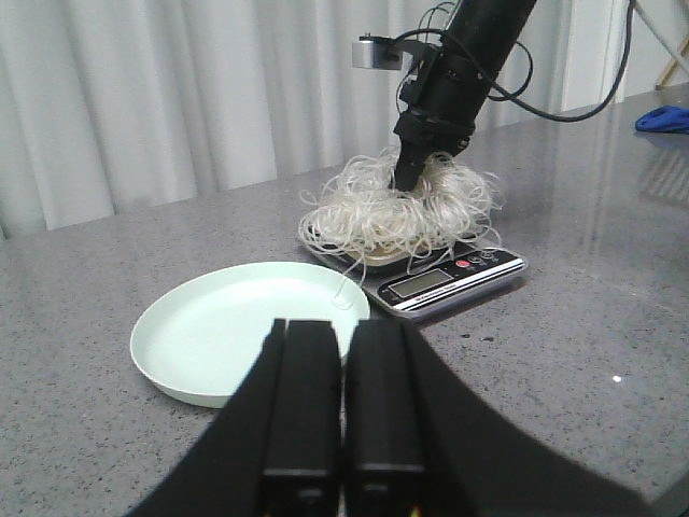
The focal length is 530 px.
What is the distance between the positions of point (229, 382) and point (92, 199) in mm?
438

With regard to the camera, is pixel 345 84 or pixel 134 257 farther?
pixel 345 84

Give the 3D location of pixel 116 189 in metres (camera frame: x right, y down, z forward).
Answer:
(-0.311, -0.062, 0.722)

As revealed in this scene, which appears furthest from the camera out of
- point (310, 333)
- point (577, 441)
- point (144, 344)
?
point (144, 344)

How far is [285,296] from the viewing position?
472mm

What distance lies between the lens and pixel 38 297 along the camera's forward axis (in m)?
0.52

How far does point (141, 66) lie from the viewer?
67.2cm

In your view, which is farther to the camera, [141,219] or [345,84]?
[345,84]

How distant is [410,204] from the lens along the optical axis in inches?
18.44

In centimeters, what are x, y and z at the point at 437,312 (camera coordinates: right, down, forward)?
(7.7, 6.5, 43.9)

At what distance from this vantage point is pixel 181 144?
730mm

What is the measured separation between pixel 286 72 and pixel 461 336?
0.54 meters

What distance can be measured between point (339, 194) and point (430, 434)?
42.2cm

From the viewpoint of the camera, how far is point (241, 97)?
2.481ft

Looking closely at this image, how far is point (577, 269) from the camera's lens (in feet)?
1.62

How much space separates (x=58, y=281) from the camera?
54.5 cm

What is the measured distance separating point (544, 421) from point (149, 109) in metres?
0.60

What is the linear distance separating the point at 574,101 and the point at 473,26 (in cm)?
81.3

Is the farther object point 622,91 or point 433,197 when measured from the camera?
point 622,91

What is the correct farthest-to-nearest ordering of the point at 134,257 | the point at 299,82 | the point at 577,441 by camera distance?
the point at 299,82 → the point at 134,257 → the point at 577,441

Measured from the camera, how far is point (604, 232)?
566 mm

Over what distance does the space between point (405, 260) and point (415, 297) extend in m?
0.05

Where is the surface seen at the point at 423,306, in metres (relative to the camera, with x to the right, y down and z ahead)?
(0.062, 0.057, 0.415)
